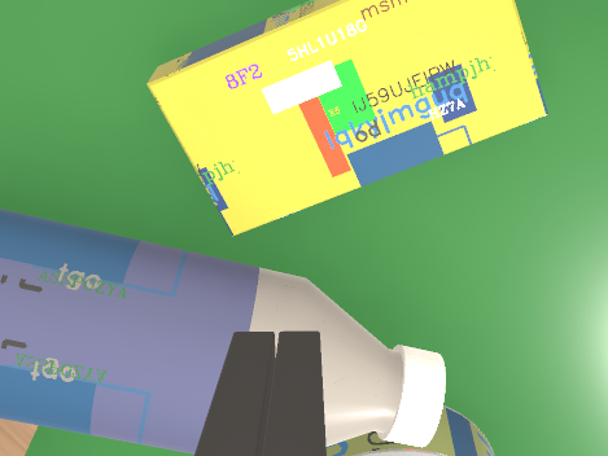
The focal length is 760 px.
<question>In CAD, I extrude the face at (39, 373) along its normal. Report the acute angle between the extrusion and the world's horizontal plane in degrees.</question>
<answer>about 80 degrees</answer>
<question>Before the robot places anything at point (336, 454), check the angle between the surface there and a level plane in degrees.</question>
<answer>about 90 degrees</answer>
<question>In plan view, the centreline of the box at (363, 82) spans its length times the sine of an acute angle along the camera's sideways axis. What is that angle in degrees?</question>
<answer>about 64 degrees</answer>
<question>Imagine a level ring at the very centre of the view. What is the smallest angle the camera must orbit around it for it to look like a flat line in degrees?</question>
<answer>about 61 degrees</answer>
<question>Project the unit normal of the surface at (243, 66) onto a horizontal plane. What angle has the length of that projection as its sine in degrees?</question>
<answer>about 0 degrees</answer>
